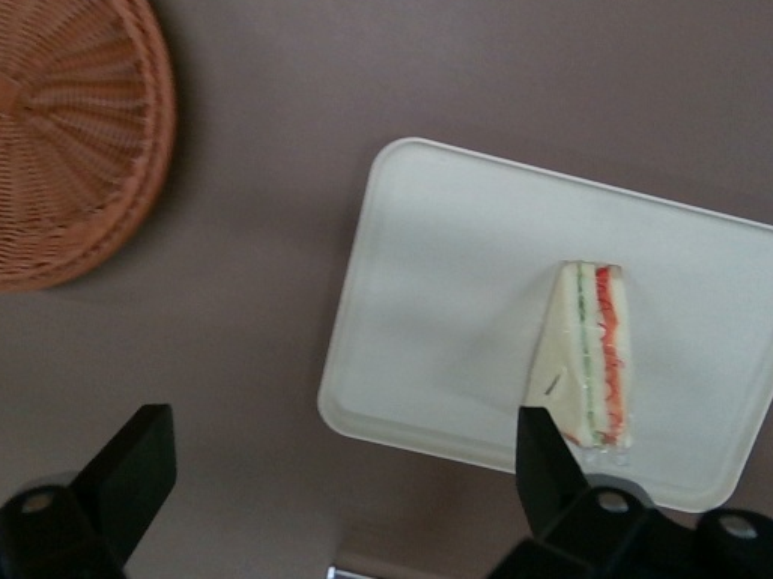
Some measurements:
Input: Would the centre of the photo get closer to the sandwich if the sandwich were nudged slightly rightward?
Output: no
Input: Would shoving the reddish-brown wicker basket located at (12, 83) rightward bring it closer to the middle of the picture?
Output: yes
Input: If a grasp were aimed at the exact centre of this view, on which side of the gripper would the reddish-brown wicker basket located at (12, 83) be, right or left?
Output: left
